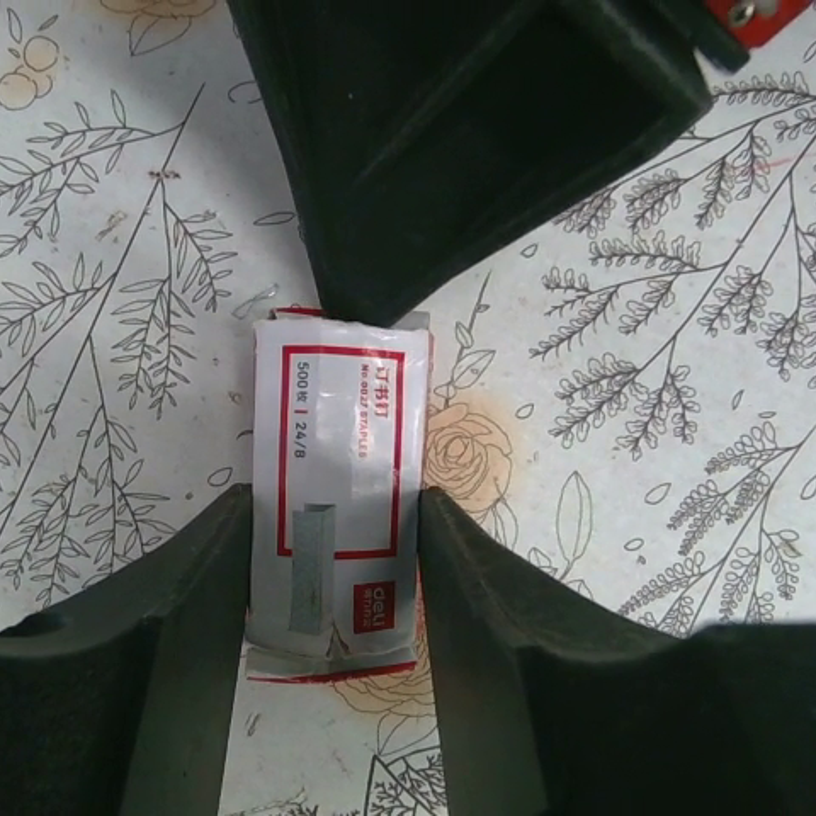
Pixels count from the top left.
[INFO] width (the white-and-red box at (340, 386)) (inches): 1.3
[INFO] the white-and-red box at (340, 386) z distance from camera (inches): 5.2
